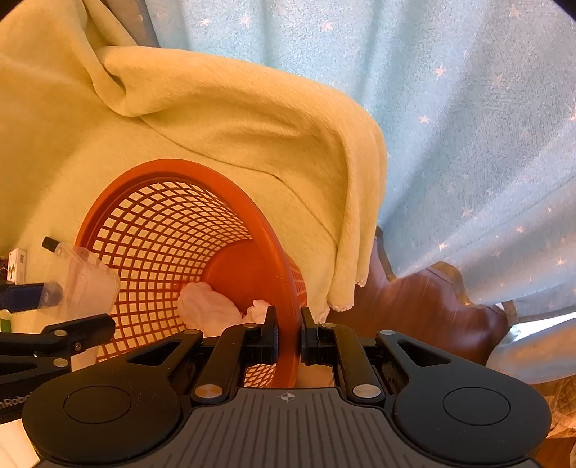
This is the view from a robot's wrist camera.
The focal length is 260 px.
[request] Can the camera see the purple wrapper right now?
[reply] no
